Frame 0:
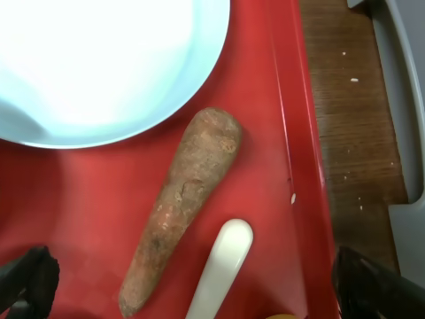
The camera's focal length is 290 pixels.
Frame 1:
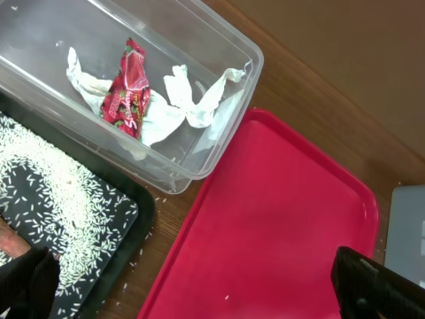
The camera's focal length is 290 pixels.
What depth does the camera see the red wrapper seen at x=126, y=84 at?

~341 mm

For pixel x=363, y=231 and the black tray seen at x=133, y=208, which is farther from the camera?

Pixel x=363, y=231

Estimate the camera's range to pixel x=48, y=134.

~307 mm

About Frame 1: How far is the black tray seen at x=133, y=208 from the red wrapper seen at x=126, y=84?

~149 mm

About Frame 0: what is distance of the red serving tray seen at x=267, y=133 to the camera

~199 mm

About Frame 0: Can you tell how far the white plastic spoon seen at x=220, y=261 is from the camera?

~173 mm

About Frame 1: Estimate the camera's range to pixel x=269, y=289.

~386 mm

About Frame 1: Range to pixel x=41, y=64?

~326 mm

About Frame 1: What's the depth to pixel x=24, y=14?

~331 mm

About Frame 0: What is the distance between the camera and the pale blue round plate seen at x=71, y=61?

~168 mm

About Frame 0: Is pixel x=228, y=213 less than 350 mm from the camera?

Yes

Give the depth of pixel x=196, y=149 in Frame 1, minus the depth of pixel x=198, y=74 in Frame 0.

171 mm

